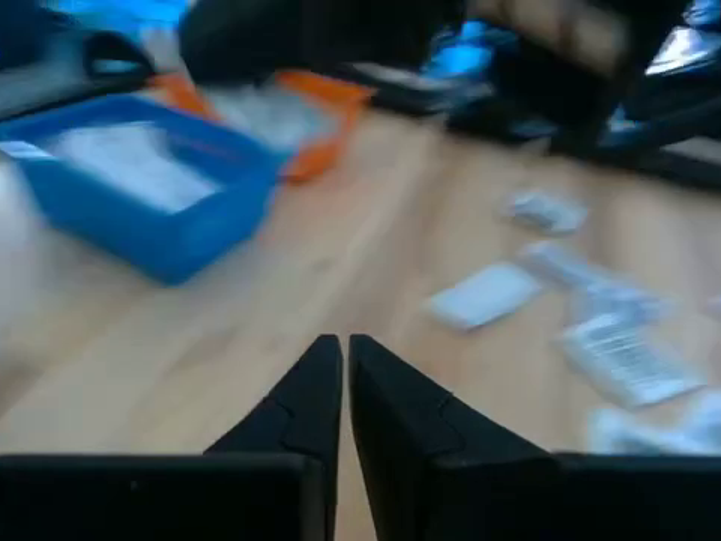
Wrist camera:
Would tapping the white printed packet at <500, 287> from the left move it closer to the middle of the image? No
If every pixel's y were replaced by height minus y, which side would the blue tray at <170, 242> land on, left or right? Left
